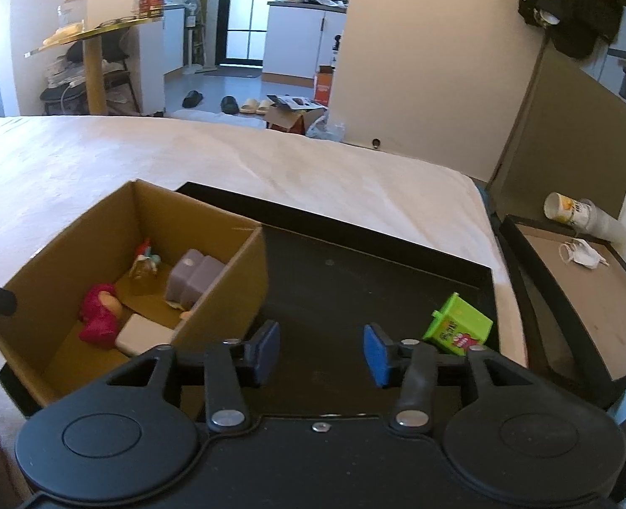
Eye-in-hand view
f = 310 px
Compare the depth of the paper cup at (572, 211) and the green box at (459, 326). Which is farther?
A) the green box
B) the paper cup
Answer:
B)
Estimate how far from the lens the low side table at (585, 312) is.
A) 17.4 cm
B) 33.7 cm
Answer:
B)
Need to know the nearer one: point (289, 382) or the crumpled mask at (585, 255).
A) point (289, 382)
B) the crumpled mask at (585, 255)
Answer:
A)
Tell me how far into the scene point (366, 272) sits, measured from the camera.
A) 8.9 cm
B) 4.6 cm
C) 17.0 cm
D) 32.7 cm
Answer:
D)
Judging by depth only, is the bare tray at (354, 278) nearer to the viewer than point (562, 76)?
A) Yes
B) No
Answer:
A)
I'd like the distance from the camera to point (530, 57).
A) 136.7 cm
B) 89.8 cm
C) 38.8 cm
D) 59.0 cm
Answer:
B)
